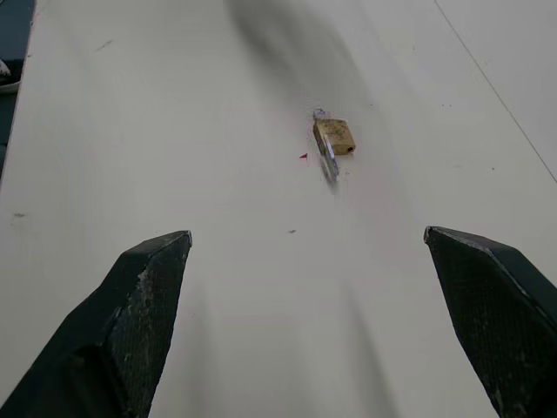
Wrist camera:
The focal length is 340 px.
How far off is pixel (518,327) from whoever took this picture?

Approximately 6.4 cm.

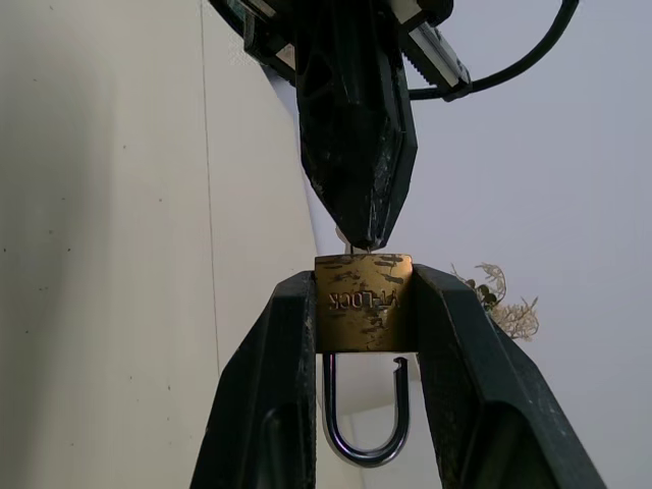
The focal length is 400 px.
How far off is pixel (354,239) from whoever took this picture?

Approximately 10.0 cm.

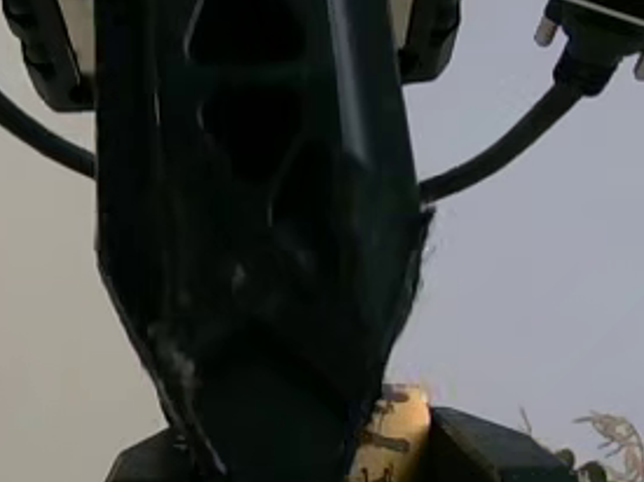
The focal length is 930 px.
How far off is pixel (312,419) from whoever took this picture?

Approximately 8.3 cm.

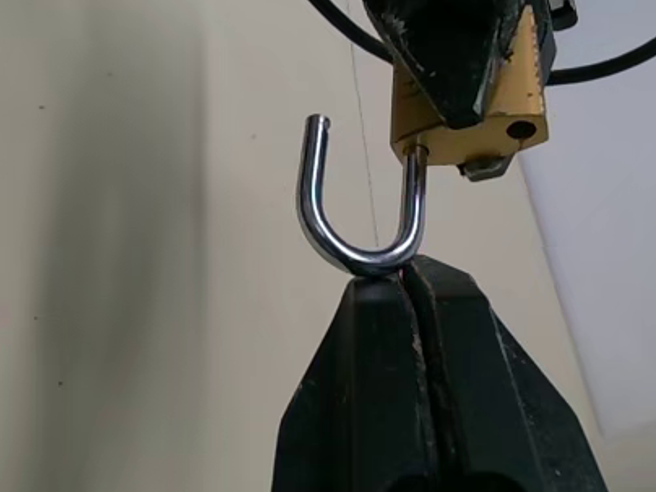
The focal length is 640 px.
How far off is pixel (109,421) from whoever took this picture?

Approximately 21.5 cm.

